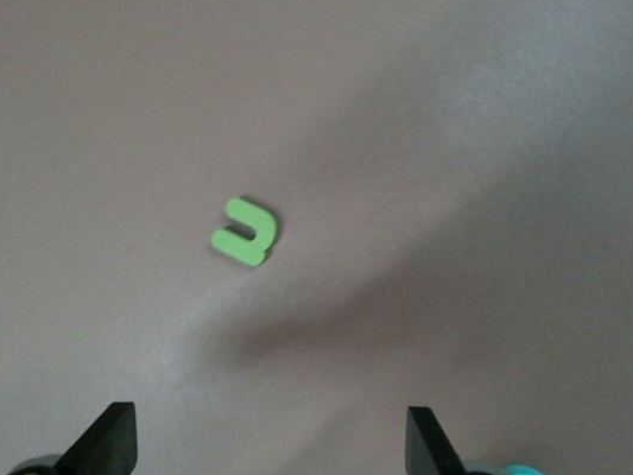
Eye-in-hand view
The small leaf-green hooked letter at (x=266, y=226) is at a depth of 7.8 in.
To face the small leaf-green hooked letter at (x=266, y=226) head-on, the hand should translate 0.2 in left and 2.8 in up.
